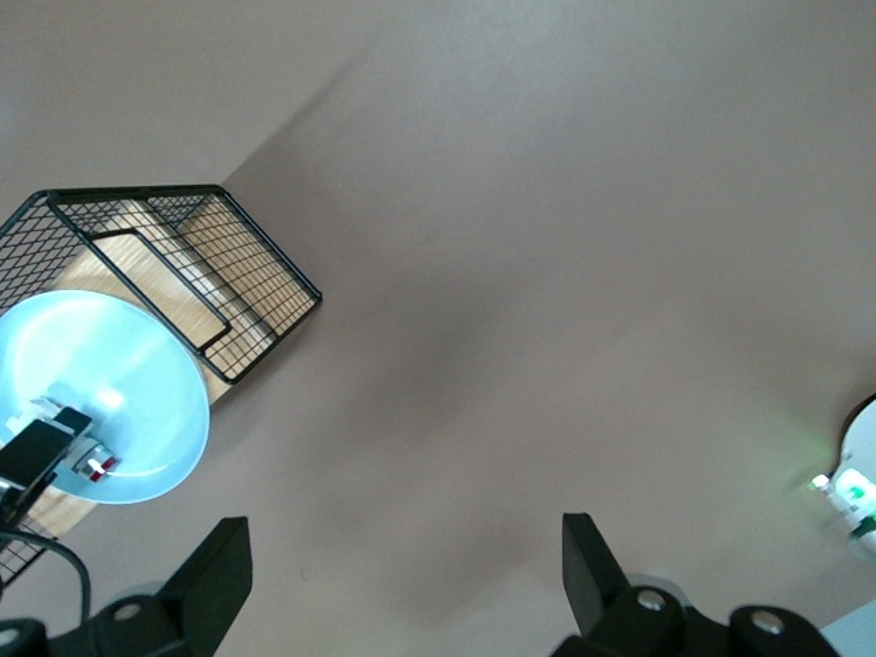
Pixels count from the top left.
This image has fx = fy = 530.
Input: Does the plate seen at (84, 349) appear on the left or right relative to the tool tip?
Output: left
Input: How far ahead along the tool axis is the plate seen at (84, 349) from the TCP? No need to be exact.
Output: 0.26 m
